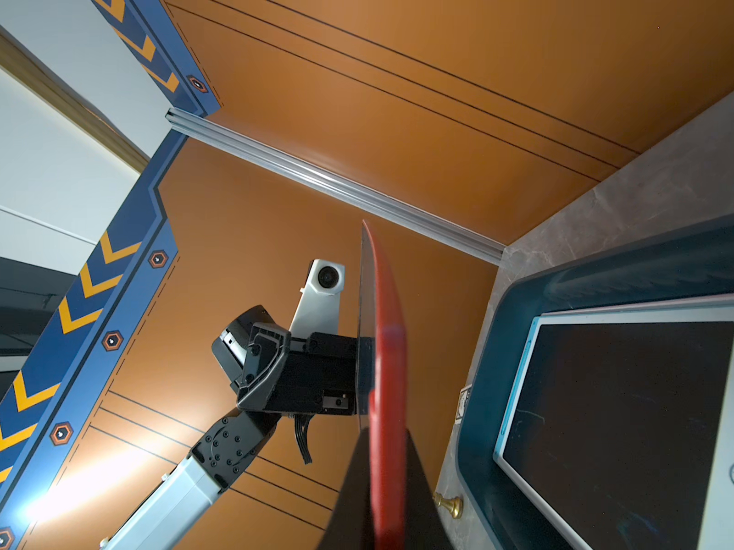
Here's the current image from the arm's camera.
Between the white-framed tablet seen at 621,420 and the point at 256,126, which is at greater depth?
The point at 256,126
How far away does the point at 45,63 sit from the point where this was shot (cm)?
140.3cm
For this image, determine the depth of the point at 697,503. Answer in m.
0.167m
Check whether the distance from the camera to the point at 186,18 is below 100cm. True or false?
True
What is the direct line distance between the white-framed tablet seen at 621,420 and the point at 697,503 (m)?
0.067m
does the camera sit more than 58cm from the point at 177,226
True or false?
True
